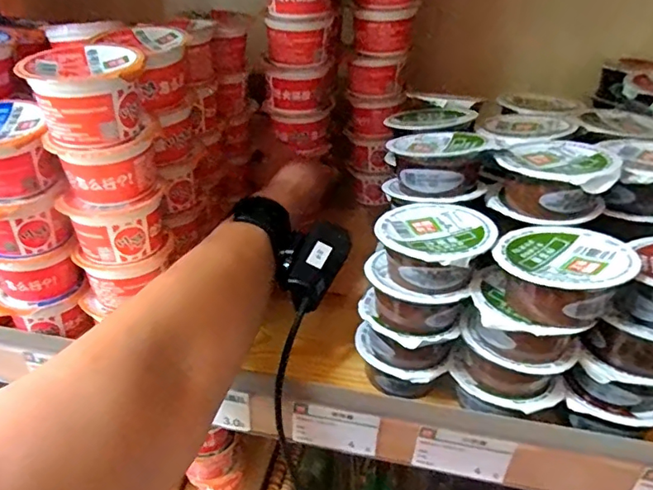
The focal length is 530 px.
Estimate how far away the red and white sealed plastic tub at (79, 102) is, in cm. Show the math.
Opposite edges: (13, 68), (144, 68)
True size ≈ 8.1 cm
Apparent size = 144 - 13 = 131 px
Depth = focal length · true size / apparent size = 530 · 8.1 / 131 = 32.8 cm
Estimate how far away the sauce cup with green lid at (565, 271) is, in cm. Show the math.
Opposite edges: (494, 262), (641, 262)
True size ≈ 8.2 cm
Apparent size = 641 - 494 = 147 px
Depth = focal length · true size / apparent size = 530 · 8.2 / 147 = 29.6 cm
